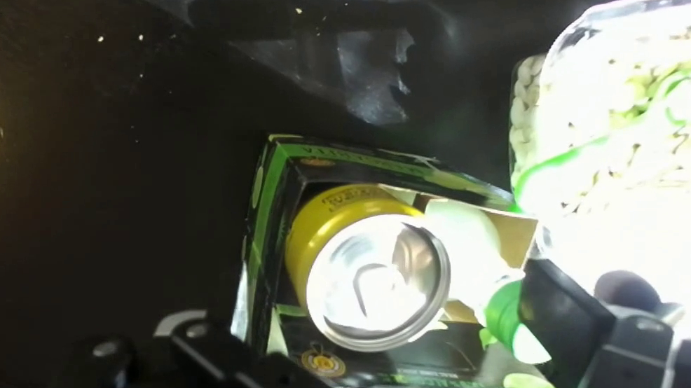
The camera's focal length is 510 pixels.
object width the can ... 5.1 centimeters
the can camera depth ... 18.0 centimeters
